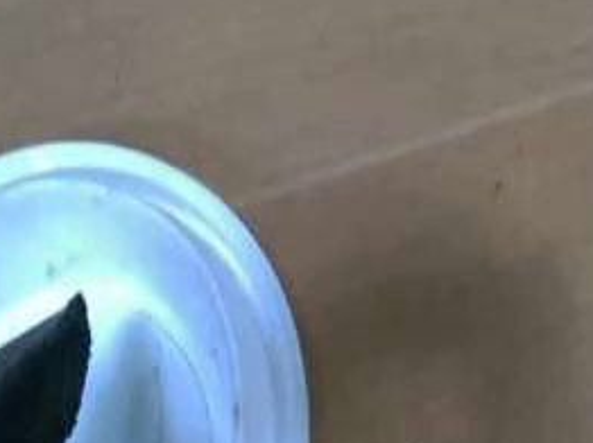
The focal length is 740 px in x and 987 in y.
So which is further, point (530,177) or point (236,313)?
Point (530,177) is further.
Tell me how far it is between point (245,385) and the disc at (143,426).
It's about 2.3 centimetres.
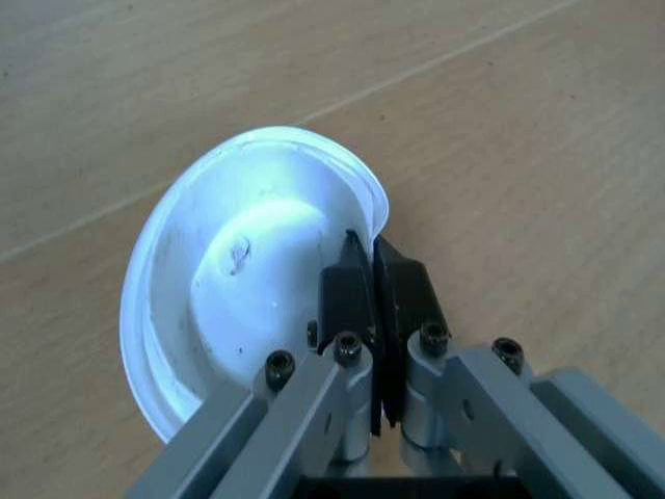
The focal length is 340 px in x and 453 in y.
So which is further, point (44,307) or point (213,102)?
Point (213,102) is further.
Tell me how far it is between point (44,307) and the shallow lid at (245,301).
It's about 8.3 centimetres.
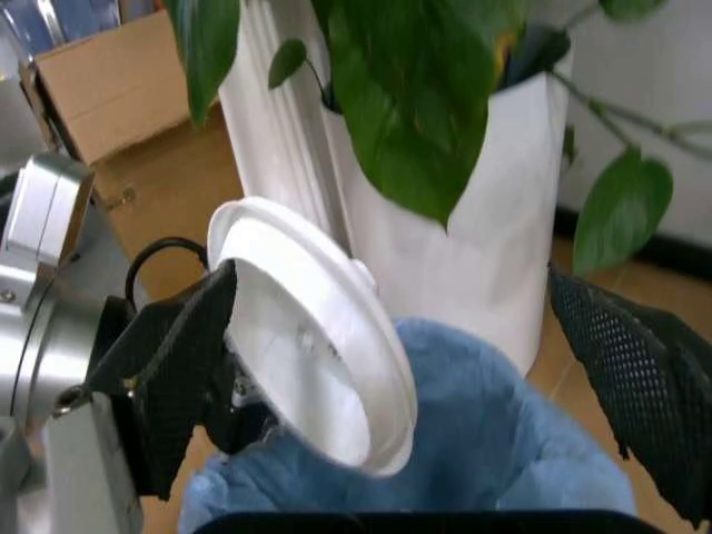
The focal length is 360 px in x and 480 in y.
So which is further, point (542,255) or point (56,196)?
Point (542,255) is further.
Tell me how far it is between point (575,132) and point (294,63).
It's about 62.7 centimetres.
